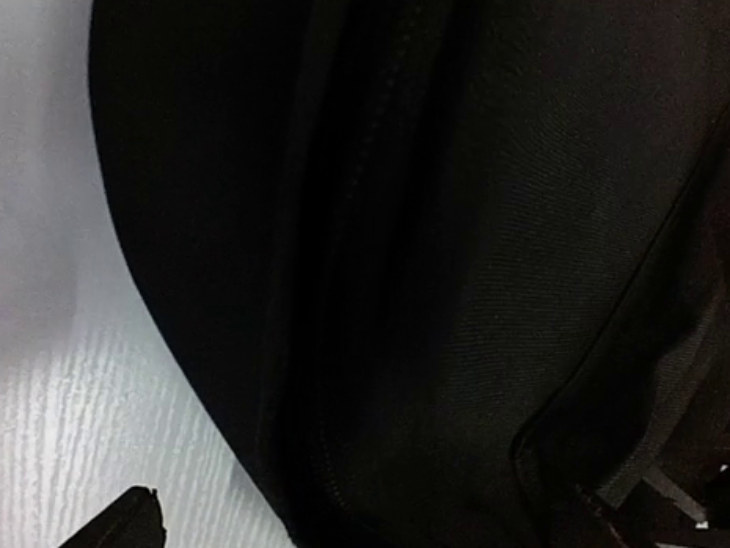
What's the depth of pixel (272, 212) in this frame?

about 4.4 inches

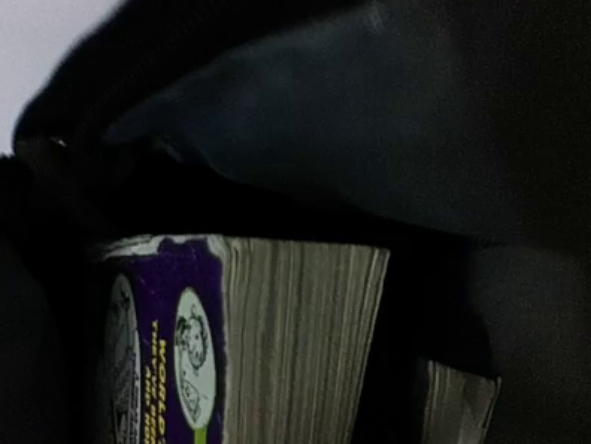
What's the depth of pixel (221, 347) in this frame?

about 2.7 inches

